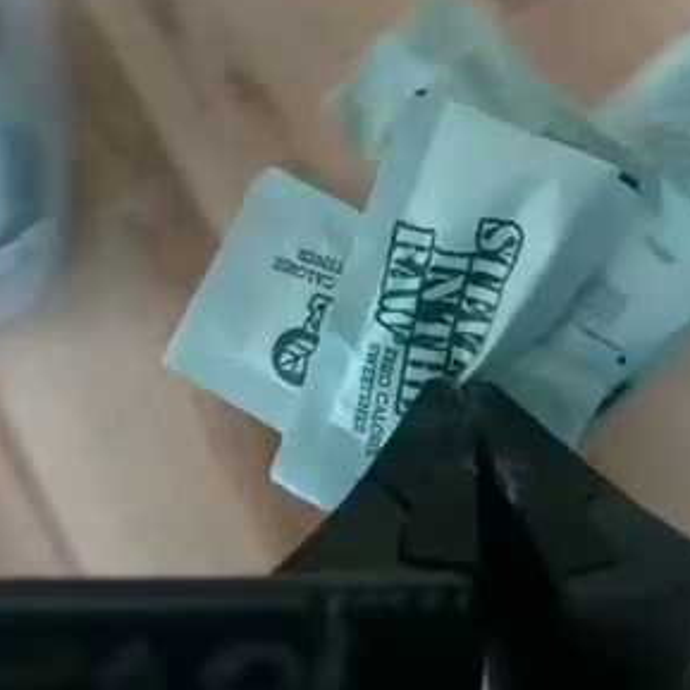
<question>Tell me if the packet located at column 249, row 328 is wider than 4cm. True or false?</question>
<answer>False</answer>
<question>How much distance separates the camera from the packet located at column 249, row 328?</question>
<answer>12cm</answer>
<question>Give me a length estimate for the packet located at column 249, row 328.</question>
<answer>3cm</answer>
